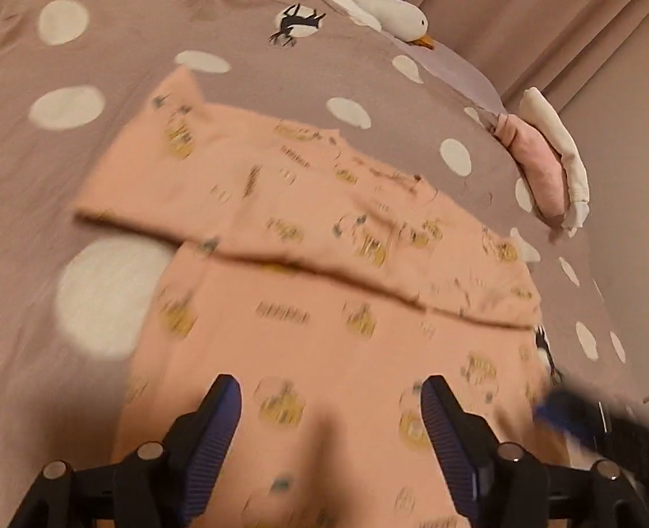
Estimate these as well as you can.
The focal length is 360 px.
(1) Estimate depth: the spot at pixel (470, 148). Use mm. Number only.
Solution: 543
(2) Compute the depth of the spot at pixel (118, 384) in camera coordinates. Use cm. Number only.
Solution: 12.8
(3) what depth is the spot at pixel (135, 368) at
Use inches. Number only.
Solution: 5.1
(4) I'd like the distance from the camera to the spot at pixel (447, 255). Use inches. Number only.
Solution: 12.9
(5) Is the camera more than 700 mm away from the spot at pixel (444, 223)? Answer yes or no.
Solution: No
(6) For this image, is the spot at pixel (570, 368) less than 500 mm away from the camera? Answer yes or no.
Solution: Yes
